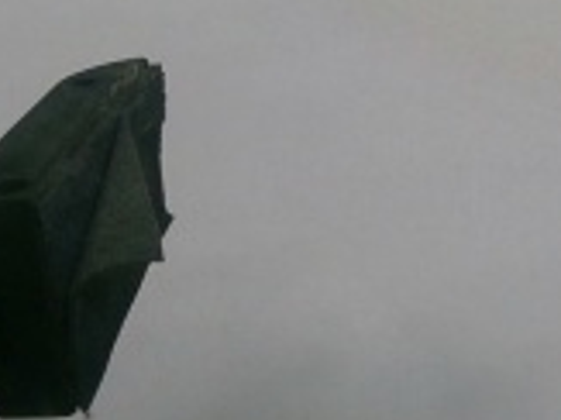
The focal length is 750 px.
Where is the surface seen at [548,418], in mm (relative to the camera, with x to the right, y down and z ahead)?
(56, 43, 152)

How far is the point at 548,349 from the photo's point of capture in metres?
0.163

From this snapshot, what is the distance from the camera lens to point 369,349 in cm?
16.1

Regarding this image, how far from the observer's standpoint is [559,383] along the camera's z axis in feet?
0.517

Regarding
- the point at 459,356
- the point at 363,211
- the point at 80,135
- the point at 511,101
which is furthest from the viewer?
the point at 511,101

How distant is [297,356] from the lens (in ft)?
0.525

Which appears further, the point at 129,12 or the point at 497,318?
the point at 129,12

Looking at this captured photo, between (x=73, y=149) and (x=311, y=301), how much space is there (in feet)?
0.316

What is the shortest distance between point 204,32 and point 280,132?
1.98 inches

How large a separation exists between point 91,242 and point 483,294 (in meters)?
0.112

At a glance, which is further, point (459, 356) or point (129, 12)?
point (129, 12)

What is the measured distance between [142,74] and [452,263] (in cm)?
10.2

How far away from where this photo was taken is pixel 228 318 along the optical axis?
165 mm

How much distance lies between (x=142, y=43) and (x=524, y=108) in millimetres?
117

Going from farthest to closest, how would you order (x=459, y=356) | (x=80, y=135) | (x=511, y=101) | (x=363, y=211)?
(x=511, y=101) > (x=363, y=211) > (x=459, y=356) > (x=80, y=135)

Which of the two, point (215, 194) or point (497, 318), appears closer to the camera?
point (497, 318)

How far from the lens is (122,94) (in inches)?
3.75

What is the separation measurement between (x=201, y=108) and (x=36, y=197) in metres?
0.139

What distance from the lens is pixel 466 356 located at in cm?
16.1

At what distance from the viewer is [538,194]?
0.638 ft

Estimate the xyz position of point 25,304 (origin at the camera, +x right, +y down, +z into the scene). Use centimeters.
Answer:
(-2.5, 0.9, 7.8)

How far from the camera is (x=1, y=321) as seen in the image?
7.9 cm

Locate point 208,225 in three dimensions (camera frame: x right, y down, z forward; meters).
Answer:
(-0.017, 0.003, 0.182)
